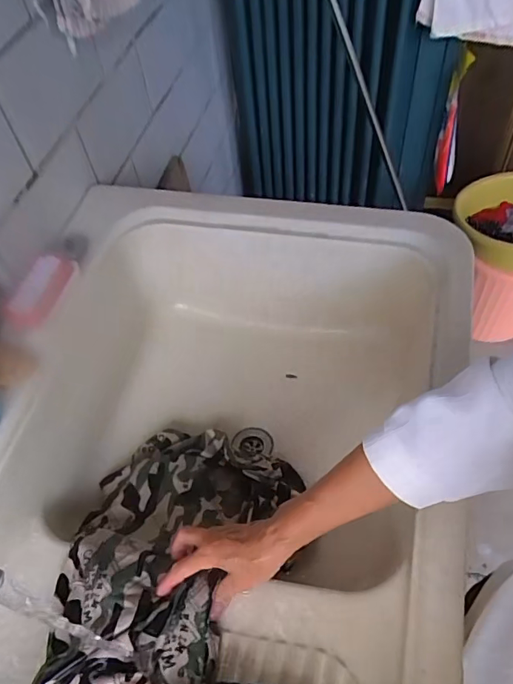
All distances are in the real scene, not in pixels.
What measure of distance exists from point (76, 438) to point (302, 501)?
396 mm

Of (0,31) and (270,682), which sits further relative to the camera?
(0,31)

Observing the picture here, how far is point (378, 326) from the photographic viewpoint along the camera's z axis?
754 millimetres

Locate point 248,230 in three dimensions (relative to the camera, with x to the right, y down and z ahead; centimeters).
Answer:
(-0.9, -14.4, 75.2)

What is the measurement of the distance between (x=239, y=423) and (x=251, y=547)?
0.362 meters

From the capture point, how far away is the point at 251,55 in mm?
1358

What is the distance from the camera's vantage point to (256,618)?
42.9 centimetres

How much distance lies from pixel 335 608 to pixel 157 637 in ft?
0.576

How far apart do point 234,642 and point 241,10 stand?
1.266 meters

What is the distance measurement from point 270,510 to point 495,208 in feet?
3.895

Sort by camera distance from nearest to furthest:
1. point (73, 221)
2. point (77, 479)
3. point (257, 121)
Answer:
point (77, 479) < point (73, 221) < point (257, 121)

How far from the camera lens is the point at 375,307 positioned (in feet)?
2.467

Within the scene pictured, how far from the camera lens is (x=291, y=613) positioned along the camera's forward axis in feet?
1.395

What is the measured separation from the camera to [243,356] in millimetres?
841

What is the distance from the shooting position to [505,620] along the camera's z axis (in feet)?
0.924

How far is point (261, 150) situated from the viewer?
1.661 m

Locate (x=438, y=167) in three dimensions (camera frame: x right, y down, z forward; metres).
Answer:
(0.505, -0.447, 1.453)

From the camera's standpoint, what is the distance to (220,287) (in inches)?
32.94

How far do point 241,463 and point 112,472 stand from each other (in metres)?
0.190

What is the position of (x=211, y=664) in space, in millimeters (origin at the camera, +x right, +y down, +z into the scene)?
(-42, 304, 400)

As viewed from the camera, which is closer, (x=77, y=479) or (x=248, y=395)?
(x=77, y=479)

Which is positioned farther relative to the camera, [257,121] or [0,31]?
[257,121]

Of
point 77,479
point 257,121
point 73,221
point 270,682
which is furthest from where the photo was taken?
point 257,121
